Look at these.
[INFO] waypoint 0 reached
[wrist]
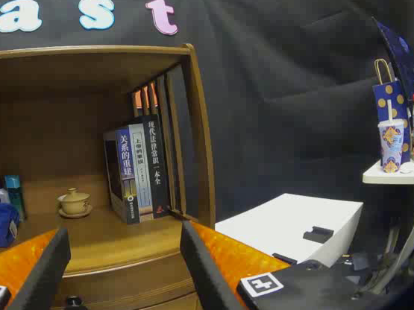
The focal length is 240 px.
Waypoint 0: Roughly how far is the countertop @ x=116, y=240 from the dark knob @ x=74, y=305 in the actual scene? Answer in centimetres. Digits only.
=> 18.2
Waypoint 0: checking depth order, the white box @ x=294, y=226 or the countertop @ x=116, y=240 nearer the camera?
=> countertop
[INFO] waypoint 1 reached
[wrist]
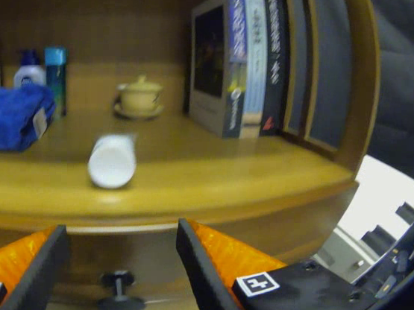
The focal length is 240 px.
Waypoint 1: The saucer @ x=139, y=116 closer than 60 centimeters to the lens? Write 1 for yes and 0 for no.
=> 1
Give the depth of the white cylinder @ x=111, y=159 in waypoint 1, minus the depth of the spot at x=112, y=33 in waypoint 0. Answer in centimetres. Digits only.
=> -97.5
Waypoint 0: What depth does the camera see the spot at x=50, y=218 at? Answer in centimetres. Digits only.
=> 54.0
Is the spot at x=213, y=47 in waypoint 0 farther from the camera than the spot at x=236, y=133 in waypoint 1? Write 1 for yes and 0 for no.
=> 1
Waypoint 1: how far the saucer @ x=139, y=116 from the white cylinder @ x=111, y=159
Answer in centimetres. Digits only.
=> 24.5
